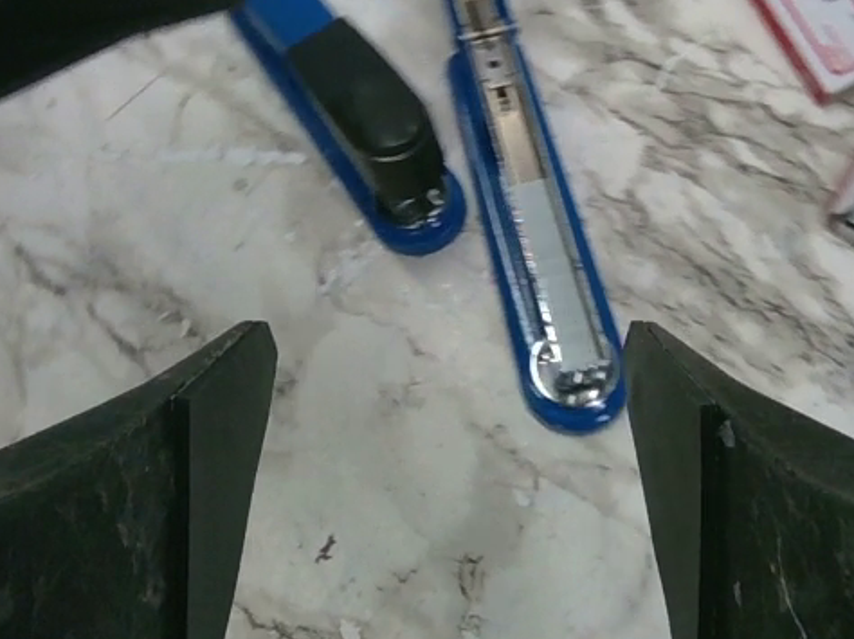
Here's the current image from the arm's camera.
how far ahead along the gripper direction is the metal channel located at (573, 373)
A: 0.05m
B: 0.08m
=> A: 0.05m
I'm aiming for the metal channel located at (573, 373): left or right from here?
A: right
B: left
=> A: right
